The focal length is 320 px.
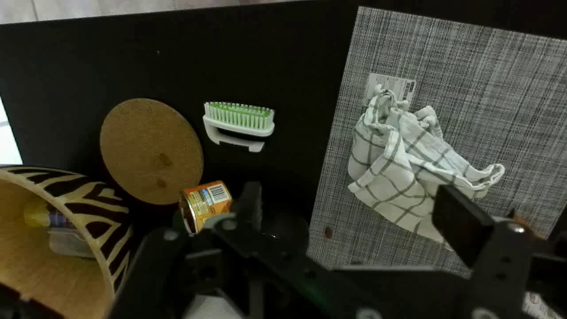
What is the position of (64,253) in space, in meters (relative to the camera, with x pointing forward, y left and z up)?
(0.585, 0.398, -0.166)

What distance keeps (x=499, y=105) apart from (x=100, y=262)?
0.55 metres

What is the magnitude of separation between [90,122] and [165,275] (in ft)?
1.79

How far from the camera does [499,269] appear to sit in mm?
87

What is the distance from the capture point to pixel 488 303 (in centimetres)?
7.3

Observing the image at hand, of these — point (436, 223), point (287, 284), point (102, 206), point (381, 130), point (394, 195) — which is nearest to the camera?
point (287, 284)

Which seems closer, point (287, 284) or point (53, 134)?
point (287, 284)

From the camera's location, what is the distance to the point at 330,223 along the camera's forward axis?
517mm

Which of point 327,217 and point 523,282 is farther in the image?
point 327,217

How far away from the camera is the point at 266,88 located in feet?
1.51

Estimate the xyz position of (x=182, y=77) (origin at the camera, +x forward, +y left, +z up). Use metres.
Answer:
(0.481, 0.154, 0.124)

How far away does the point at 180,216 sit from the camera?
1.825 feet

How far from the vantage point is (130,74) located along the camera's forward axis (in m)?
0.50

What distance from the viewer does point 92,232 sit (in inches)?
16.68

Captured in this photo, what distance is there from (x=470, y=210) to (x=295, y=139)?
35.8cm

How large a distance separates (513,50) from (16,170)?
64.7 centimetres

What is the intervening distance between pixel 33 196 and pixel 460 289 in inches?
25.98

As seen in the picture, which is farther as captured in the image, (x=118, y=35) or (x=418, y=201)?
(x=118, y=35)

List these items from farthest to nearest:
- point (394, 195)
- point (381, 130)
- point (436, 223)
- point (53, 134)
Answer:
point (53, 134) > point (394, 195) > point (381, 130) > point (436, 223)

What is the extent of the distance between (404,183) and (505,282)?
31.4 centimetres

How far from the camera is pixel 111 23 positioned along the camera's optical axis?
475 mm

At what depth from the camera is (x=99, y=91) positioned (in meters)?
0.52

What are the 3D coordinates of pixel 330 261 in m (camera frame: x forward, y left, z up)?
(0.540, -0.073, -0.167)
